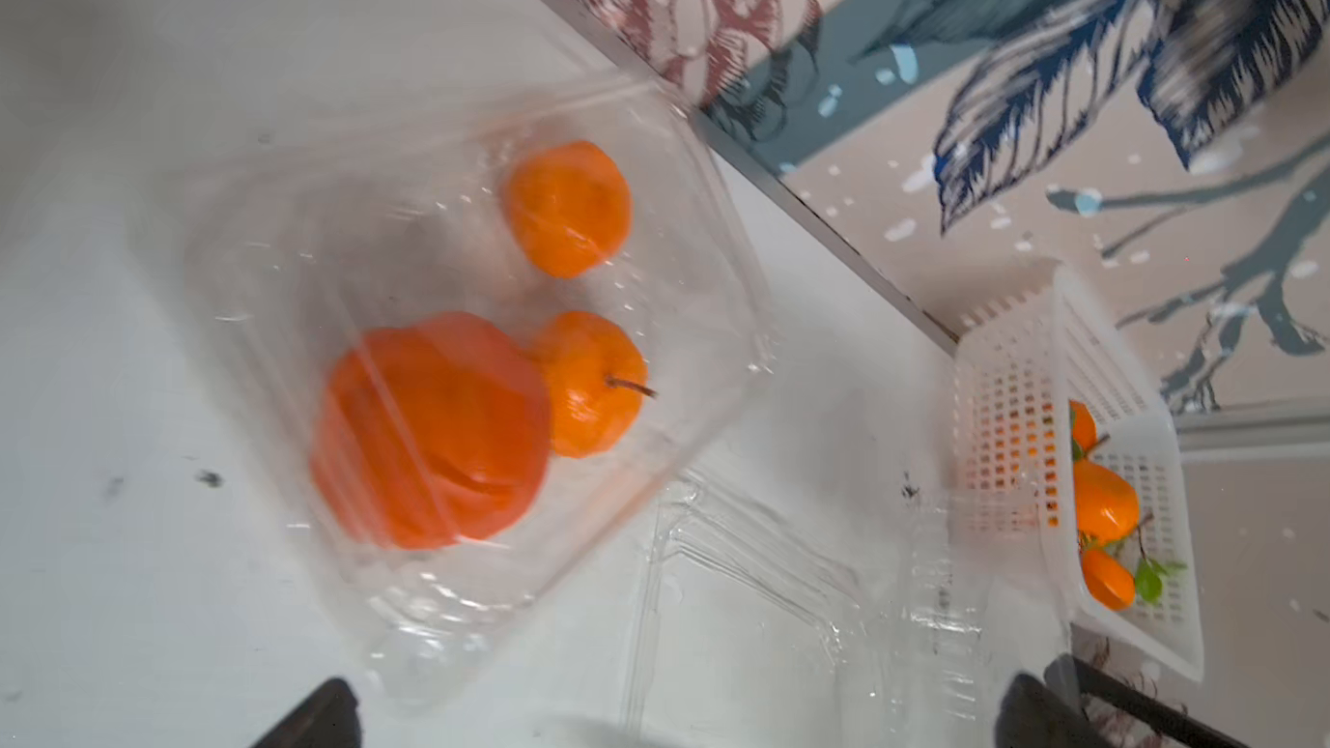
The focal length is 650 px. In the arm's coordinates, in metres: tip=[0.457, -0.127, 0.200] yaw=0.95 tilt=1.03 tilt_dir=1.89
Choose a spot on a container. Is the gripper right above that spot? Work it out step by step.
Container: at (334, 239)
Spot straight below the gripper: (293, 618)
Error right in the picture ~ -0.007 m (as if seen from straight overhead; perspective puts the point's pixel right of the landing spot)
Error up in the picture ~ 0.128 m
Picture right, in the arm's axes = (cos(yaw), sin(yaw)) = (cos(0.95), sin(0.95)) = (0.582, 0.813)
Picture up, in the arm's axes = (-sin(yaw), cos(yaw)) = (-0.813, 0.582)
Move = error right * picture right + error up * picture up = -0.007 * (0.582, 0.813) + 0.128 * (-0.813, 0.582) = (-0.108, 0.069) m
Goal = tip + move = (0.457, -0.127) + (-0.108, 0.069) = (0.349, -0.058) m
Distance to move = sqrt((-0.108)**2 + 0.069**2) = 0.128 m
Lined up (within 0.02 m)? 0.128 >= 0.02, so no
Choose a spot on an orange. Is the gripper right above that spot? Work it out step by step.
Orange: at (566, 190)
Spot straight below the gripper: (293, 618)
Error right in the picture ~ 0.070 m
Error up in the picture ~ 0.160 m
Picture right, in the arm's axes = (cos(yaw), sin(yaw)) = (cos(0.95), sin(0.95)) = (0.582, 0.813)
Picture up, in the arm's axes = (-sin(yaw), cos(yaw)) = (-0.813, 0.582)
Move = error right * picture right + error up * picture up = 0.070 * (0.582, 0.813) + 0.160 * (-0.813, 0.582) = (-0.089, 0.150) m
Goal = tip + move = (0.457, -0.127) + (-0.089, 0.150) = (0.368, 0.023) m
Distance to move = sqrt((-0.089)**2 + 0.150**2) = 0.174 m
Lined up (within 0.02 m)? 0.174 >= 0.02, so no
